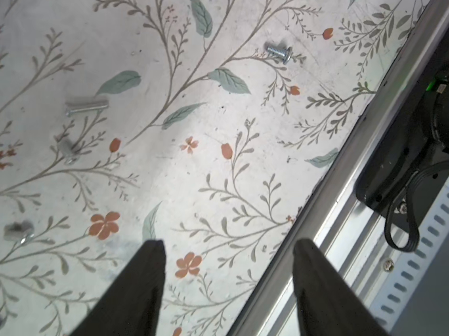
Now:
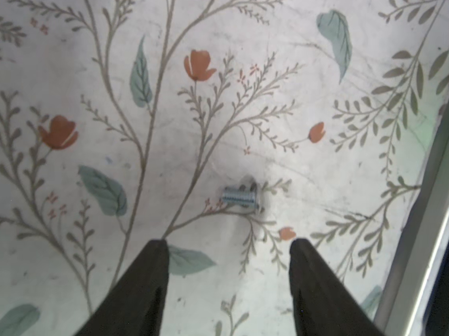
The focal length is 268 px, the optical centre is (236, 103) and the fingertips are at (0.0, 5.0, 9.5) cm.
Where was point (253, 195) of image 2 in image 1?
[285, 54]
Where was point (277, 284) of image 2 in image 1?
[281, 121]
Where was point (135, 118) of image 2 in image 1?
out of view
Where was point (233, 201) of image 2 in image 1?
[272, 55]
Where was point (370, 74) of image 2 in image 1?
[365, 10]
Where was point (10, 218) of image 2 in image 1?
[143, 11]
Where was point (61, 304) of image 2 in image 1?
[154, 80]
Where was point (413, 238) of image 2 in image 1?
[363, 124]
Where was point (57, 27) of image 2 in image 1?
out of view
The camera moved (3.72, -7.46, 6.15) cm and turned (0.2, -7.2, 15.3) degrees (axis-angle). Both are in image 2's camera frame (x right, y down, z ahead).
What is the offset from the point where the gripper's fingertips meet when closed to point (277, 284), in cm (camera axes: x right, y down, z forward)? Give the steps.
In image 1: (281, 121)
Lens distortion: small
With the camera's turn undone = (281, 121) rotated by (-0.2, 7.2, -15.3) degrees = (320, 105)
Shift in y = 105 - 284 = -179 px
Pixels from centre = 105 - 103 = 2 px
Depth = (focal length · move down - pixels from centre · move ahead) / shift = (268 · (-7.46) - 2 · 6.15) / (-179) = (-1999.28 - 12.3) / (-179) = -2011.58 / (-179) = 11.2 cm
Right of the camera ≈ 1.8 cm
Down from the camera ≈ 7.1 cm
From the fingertips = (right, down, depth) - fingertips = (1.8, 7.1, 11.2) - (0.0, 5.0, 9.5) = (1.8, 2.1, 1.7) cm
Between the fingers? no
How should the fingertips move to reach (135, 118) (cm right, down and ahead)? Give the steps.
In image 1: out of view, so can't triangulate
Estimated depth ≈ 10.1 cm
Right of the camera = (x - centre x) · depth / focal length = (135 - 236) · 10.1 / 268 = -3.8 cm
Down from the camera = (y - centre y) · depth / focal length = (118 - 103) · 10.1 / 268 = 0.6 cm
From the fingertips = (right, down, depth) - fingertips = (-3.8, 0.6, 10.1) - (0.0, 5.0, 9.5) = (-3.8, -4.4, 0.6) cm
Between the fingers? no
